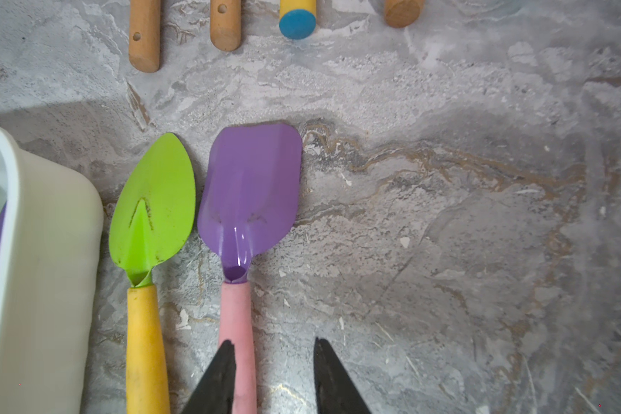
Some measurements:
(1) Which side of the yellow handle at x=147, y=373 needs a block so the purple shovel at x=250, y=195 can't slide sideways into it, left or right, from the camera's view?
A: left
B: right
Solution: B: right
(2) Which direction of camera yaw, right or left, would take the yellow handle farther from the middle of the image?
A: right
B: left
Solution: A: right
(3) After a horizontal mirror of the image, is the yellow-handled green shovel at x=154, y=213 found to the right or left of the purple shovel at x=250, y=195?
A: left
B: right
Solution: B: right
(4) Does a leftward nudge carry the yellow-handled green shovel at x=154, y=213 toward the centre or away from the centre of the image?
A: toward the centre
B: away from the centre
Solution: B: away from the centre
